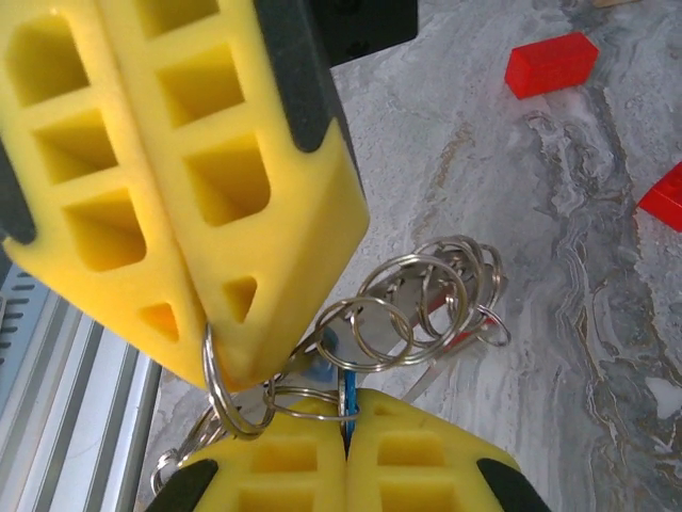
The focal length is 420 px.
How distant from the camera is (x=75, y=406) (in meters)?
0.254

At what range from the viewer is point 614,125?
1.059 feet

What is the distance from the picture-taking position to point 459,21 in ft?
1.337

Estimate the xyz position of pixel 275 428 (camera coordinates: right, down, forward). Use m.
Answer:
(-0.012, 0.031, 0.074)

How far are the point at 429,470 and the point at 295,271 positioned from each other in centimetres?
3.5

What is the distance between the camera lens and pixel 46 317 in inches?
11.30

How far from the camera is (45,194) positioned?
5.7 cm

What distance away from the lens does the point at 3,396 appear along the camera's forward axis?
26.1 cm

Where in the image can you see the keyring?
(426, 299)

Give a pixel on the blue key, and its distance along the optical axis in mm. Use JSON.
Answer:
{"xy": [351, 396], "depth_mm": 84}

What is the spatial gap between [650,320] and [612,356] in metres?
0.035

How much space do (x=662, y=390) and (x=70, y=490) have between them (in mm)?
332

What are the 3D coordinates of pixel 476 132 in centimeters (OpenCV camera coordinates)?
(10.8, -9.9, 33.3)

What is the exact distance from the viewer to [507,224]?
28.8 cm

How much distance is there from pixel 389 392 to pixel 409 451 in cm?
17.5

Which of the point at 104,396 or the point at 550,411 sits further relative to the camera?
the point at 104,396

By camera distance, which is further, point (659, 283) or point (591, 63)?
point (591, 63)

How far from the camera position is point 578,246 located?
27.4 centimetres

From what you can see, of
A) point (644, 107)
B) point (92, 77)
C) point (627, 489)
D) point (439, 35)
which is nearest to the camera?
point (92, 77)
